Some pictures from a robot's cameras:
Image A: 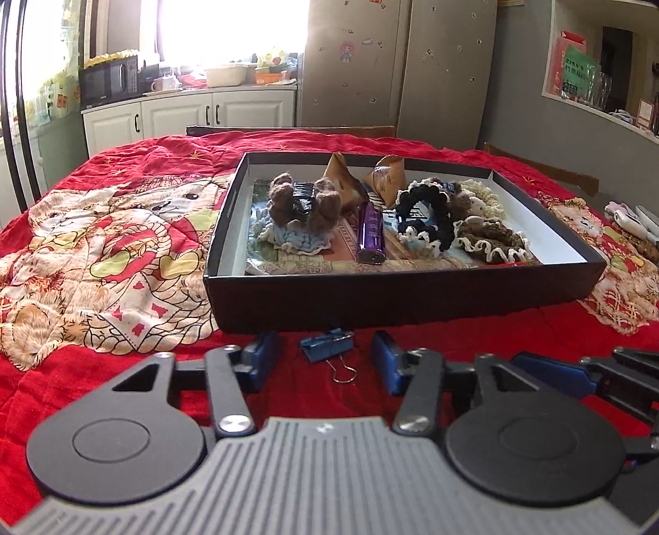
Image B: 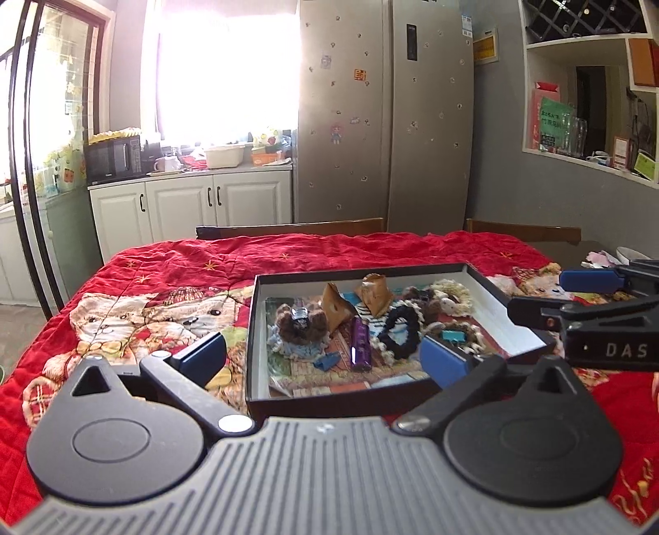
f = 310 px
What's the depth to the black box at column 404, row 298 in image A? I'd estimate 16.7 centimeters.
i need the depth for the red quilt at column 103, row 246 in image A Its depth is about 22.2 centimeters.
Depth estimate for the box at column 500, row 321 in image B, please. 35.1 centimeters.
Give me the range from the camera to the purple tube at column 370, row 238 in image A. I'd say 22.6 centimeters.
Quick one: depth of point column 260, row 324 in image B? Roughly 35.9 centimeters.
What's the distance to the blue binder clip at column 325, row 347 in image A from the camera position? Estimated at 15.8 centimeters.
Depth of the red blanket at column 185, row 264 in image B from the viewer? That's 50.7 centimeters.
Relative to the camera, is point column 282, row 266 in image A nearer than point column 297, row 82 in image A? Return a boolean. true
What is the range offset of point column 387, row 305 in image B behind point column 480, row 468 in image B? 34.4 centimeters.
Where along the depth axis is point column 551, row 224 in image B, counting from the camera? That's 102.4 centimeters.
